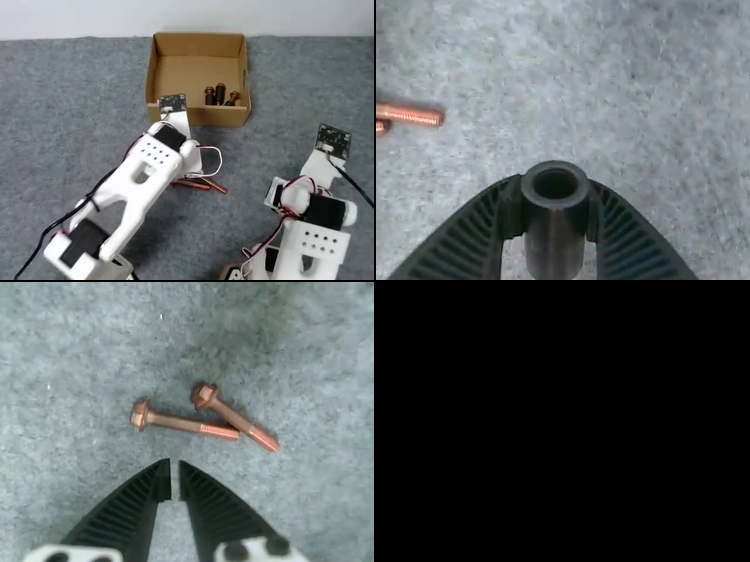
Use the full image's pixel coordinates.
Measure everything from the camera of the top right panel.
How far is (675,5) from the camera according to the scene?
0.213 meters

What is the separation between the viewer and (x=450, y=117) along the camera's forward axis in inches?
9.18

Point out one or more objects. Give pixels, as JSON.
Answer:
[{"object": "black sleeve", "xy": [554, 248]}]

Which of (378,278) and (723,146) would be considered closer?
(723,146)

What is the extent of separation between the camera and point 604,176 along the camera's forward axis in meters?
0.230

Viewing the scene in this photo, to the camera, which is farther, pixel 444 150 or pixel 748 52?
pixel 444 150

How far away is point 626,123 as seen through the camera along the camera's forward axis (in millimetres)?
224

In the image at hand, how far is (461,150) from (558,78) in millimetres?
69

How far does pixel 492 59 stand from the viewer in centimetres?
22.6

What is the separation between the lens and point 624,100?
0.223 metres

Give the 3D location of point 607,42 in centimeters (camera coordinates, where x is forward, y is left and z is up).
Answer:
(21.9, -2.4, 5.3)

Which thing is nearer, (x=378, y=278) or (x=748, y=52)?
(x=748, y=52)

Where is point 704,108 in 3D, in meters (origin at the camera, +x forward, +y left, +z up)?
(0.219, -0.078, 0.017)

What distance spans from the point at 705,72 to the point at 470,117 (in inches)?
5.22

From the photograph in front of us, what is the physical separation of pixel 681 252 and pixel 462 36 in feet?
0.569

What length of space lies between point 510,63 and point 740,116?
5.12 inches

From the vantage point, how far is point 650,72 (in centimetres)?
21.9

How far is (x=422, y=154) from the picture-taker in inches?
9.36
